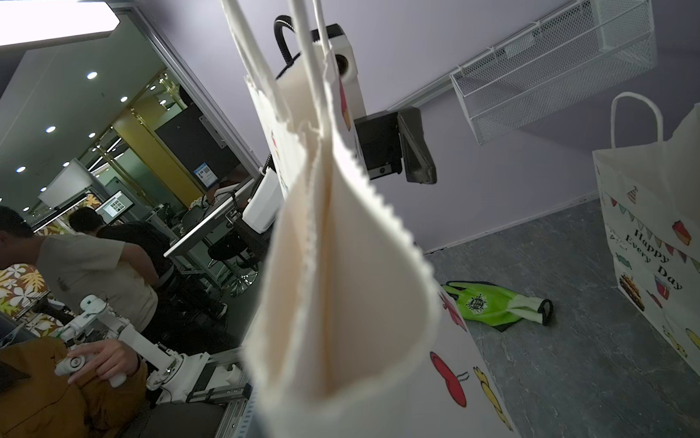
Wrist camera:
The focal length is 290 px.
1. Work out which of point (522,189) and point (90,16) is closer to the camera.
point (90,16)
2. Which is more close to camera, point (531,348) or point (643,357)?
point (643,357)
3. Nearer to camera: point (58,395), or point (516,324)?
point (516,324)
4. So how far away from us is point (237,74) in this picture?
28.0 inches
